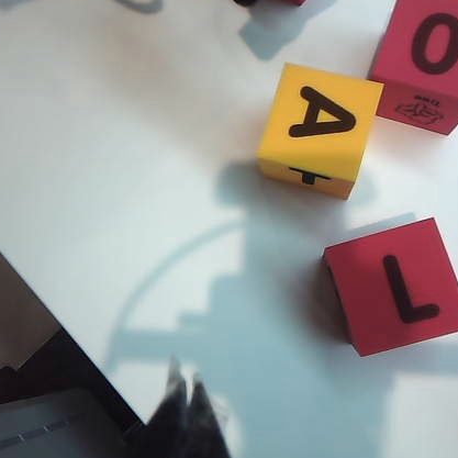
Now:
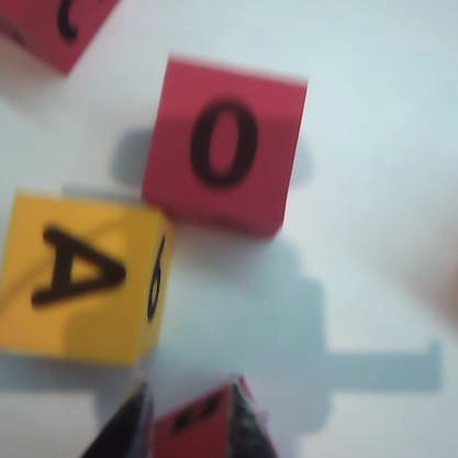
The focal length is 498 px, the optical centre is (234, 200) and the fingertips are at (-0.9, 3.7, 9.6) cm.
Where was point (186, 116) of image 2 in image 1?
[411, 22]
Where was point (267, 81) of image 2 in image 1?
out of view
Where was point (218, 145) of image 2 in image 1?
[432, 45]
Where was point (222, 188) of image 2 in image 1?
[432, 73]
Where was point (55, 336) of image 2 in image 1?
[302, 155]
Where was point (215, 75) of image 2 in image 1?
out of view
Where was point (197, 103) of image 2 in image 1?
[421, 14]
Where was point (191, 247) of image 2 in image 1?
[383, 136]
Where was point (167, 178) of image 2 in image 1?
[392, 63]
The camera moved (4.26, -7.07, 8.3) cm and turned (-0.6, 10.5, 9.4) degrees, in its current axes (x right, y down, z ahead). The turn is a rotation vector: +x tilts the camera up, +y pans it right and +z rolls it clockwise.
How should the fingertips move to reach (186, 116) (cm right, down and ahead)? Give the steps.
Match in image 1: (411, 22)
Lens distortion: small
Corrected for the turn = (411, 22) rotated by (0.6, -10.5, -9.4) degrees = (284, 5)
Parallax in y = 5 - 116 = -111 px
Pixels from centre = 5 - 200 = -195 px
Depth = (focal length * move down - pixels from centre * move ahead) / parallax = (498 * (-7.07) - (-195) * 8.3) / (-111) = (-3520.86 - (-1618.5)) / (-111) = -1902.36 / (-111) = 17.1 cm
Right of the camera = (x - centre x) * depth / focal length = (186 - 234) * 17.1 / 498 = -1.6 cm
Down from the camera = (y - centre y) * depth / focal length = (116 - 200) * 17.1 / 498 = -2.9 cm
From the fingertips = (right, down, depth) - fingertips = (-1.6, -2.9, 17.1) - (-0.9, 3.7, 9.6) = (-0.7, -6.6, 7.5) cm
Between the fingers? no
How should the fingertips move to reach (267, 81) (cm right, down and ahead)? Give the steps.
Match in image 1: out of view, so can't triangulate
Estimated depth ≈ 17.6 cm
Right of the camera = (x - centre x) * depth / focal length = (267 - 234) * 17.6 / 498 = 1.2 cm
Down from the camera = (y - centre y) * depth / focal length = (81 - 200) * 17.6 / 498 = -4.2 cm
From the fingertips = (right, down, depth) - fingertips = (1.2, -4.2, 17.6) - (-0.9, 3.7, 9.6) = (2.1, -7.9, 8.0) cm
Between the fingers? no
